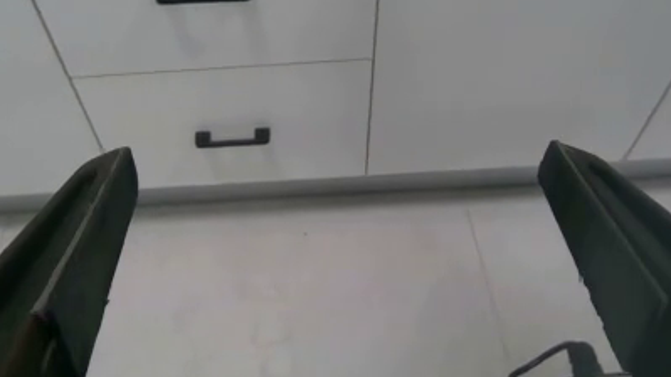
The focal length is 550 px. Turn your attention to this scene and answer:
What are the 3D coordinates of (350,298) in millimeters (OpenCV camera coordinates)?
(21, 169, 841)

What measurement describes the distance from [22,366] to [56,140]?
758 mm

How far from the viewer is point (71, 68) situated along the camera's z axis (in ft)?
2.139

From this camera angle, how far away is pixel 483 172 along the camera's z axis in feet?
2.985

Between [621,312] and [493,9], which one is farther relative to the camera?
[493,9]

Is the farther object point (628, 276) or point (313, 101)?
point (313, 101)

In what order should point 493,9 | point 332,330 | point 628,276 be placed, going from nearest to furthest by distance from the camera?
point 628,276
point 493,9
point 332,330

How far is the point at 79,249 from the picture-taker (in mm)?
93

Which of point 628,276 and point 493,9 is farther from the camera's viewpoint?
point 493,9

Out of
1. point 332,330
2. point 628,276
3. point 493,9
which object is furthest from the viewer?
point 332,330

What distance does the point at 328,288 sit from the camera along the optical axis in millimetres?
850

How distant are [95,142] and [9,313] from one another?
2.413 ft

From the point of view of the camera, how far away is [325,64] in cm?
68.2

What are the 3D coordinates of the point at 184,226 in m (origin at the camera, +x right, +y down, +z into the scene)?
(-0.257, 0.065, 0.912)

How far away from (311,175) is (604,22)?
43.7cm

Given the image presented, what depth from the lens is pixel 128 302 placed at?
826mm

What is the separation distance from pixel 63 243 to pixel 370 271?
2.605 ft

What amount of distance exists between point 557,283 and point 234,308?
1.632ft

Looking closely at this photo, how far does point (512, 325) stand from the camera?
0.819 meters

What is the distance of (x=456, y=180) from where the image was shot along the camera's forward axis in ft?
3.084

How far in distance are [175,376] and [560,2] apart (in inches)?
27.30

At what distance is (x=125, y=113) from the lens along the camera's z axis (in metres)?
0.716

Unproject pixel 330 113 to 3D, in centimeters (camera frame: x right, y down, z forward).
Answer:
(-0.9, -10.1, 74.9)
